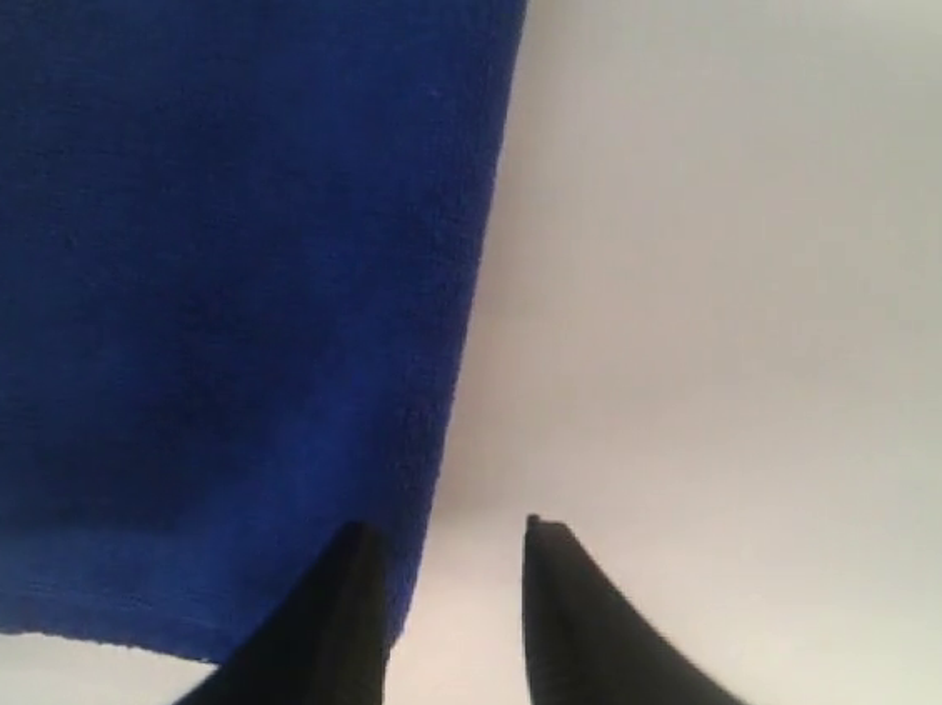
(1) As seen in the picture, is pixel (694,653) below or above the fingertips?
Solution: In the picture, pixel (694,653) is below the fingertips.
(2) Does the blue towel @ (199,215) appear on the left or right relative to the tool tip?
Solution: I'm going with left.
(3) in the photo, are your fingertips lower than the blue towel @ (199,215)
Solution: Yes.
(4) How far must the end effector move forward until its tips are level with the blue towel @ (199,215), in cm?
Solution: Looks like 3.0 centimeters.
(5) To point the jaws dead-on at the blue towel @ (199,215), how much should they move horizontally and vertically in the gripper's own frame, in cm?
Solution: Move the gripper 4.0 centimeters left and 4.8 centimeters up.
